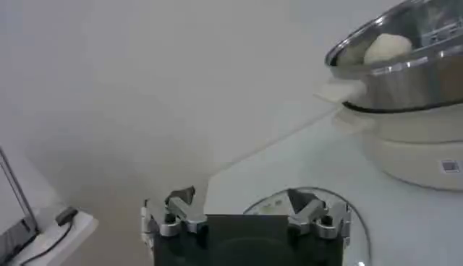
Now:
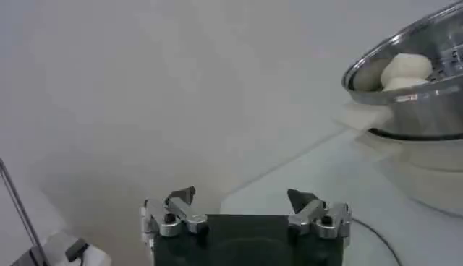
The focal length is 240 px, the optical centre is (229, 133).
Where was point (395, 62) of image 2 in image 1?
[378, 42]
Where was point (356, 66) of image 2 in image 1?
[340, 45]
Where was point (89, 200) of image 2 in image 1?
[80, 174]
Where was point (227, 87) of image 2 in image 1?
[218, 66]
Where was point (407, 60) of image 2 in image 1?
[389, 40]
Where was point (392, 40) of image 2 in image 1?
[376, 22]
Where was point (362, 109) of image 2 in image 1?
[339, 84]
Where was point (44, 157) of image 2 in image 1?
[35, 131]
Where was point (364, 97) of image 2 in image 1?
[342, 70]
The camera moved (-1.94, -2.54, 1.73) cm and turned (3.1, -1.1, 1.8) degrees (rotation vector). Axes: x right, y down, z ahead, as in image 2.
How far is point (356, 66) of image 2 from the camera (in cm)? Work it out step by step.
Match in image 1: (340, 45)
Lens distortion: small
Corrected for the turn = (340, 45) rotated by (-3.1, 1.1, -1.8) degrees = (341, 55)
Parallax in x = 341 - 356 = -15 px
Pixels from centre = 341 - 229 = 112 px
Depth = (focal length * move right - pixels from centre * move ahead) / parallax = (240 * (-1.94) - 112 * 1.73) / (-15) = (-465.6 - 193.76) / (-15) = -659.36 / (-15) = 44.0 cm
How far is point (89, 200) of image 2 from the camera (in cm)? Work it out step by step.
Match in image 1: (80, 174)
Lens distortion: small
Corrected for the turn = (80, 174) rotated by (-3.1, 1.1, -1.8) degrees = (86, 192)
Parallax in y = 192 - 200 = -8 px, too small to triangulate
Depth by eye ~ 82.2 cm
